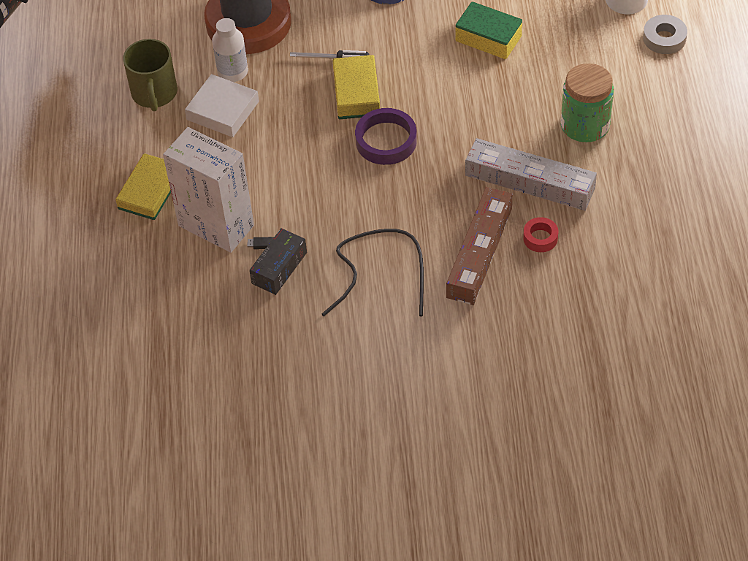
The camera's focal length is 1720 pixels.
What is the depth value of the sponge at column 145, row 188? Answer in meters. Format: JSON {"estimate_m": 2.63}
what's the real distance the sponge at column 145, row 188 to the spot at pixel column 573, row 510
Answer in meters. Format: JSON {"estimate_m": 0.83}
Which lies at the greater depth: the spot at pixel column 311, row 505 or the spot at pixel column 36, row 143? Format: JSON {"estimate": "spot at pixel column 36, row 143"}
In this picture, how far from the camera is the spot at pixel column 492, row 543? Answer in meters. Format: JSON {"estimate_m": 2.29}
What's the distance from my viewpoint to the spot at pixel column 679, row 348? Answer in meters. Format: JSON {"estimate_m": 2.45}
Determine whether the spot at pixel column 556, row 386 is positioned at a distance of less than 4 metres from the camera. Format: JSON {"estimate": true}
